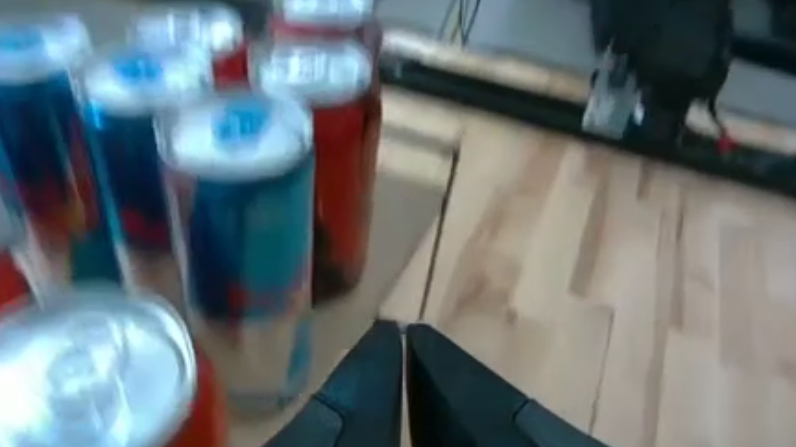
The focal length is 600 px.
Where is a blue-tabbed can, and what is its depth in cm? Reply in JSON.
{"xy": [235, 139], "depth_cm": 19.6}
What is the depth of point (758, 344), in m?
0.513
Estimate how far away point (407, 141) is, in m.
0.712
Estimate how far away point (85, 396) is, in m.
0.133
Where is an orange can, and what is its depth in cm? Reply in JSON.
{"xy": [78, 388], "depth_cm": 13.4}
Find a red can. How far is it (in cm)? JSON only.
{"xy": [313, 71], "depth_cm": 26.0}
